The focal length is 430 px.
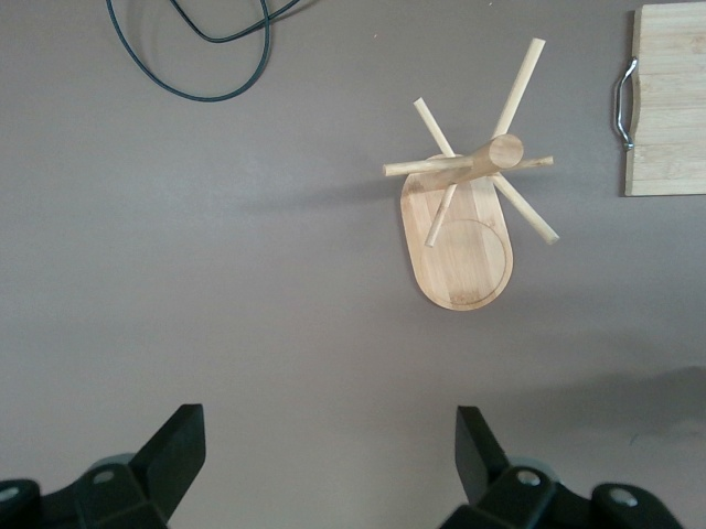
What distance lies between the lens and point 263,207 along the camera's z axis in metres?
0.61

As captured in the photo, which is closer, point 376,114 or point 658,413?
point 376,114

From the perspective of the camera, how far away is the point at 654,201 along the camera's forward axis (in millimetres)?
587

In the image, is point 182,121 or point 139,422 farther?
point 139,422

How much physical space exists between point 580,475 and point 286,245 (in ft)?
1.84

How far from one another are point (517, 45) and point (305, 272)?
42.4 cm

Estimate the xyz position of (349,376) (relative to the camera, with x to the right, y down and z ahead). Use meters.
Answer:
(-0.011, 0.159, 0.635)

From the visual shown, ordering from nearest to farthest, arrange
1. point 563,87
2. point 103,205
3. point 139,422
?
point 563,87, point 103,205, point 139,422

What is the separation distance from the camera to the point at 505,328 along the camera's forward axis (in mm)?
618

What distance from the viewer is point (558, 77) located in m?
0.57

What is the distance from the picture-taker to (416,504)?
65.9 cm

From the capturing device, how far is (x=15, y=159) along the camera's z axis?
61.0cm

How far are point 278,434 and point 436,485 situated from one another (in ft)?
0.83

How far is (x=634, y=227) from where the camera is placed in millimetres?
593

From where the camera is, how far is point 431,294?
0.60 m

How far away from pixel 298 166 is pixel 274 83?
0.386ft

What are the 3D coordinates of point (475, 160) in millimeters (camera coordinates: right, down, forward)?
(95, -87, 340)

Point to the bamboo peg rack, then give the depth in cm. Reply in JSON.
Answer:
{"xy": [463, 222], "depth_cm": 59.0}
